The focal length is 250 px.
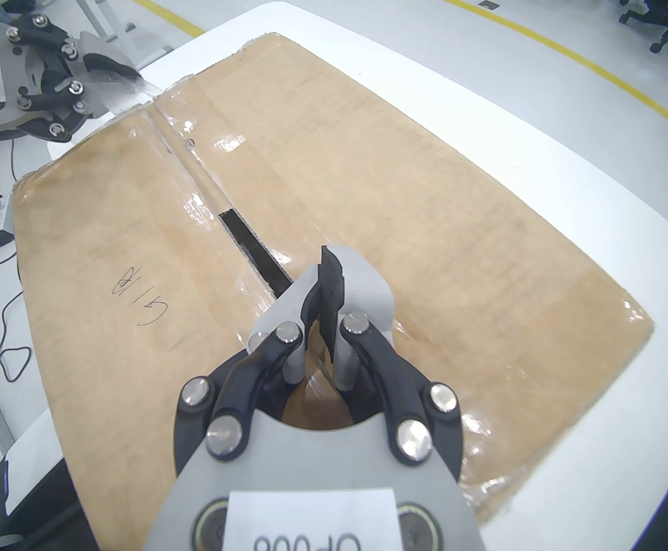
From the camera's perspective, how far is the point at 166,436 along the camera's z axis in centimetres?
10.1

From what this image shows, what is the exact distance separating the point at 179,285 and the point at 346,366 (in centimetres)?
9.3

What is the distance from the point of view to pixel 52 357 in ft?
0.382

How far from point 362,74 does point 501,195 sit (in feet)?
1.353

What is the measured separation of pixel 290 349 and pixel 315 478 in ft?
0.114

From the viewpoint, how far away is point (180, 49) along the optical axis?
50.2cm

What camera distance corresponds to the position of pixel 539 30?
1.382 m

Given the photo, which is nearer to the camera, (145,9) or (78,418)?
(78,418)

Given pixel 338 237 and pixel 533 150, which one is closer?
pixel 338 237

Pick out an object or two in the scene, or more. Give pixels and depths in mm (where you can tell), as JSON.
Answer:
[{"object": "dark slit", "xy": [250, 245]}, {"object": "closed brown cardboard box", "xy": [417, 172], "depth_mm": 139}]

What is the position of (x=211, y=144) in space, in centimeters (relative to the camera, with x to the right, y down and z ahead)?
(-7.3, -8.1, 15.9)

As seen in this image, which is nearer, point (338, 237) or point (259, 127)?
point (338, 237)

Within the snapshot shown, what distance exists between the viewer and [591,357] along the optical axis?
10.2 cm

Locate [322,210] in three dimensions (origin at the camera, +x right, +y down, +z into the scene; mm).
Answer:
(-1, -33, 137)

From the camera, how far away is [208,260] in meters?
0.130

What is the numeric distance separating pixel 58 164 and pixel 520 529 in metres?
0.482

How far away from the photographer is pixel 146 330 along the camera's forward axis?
0.386 ft

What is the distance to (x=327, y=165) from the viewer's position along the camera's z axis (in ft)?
0.480
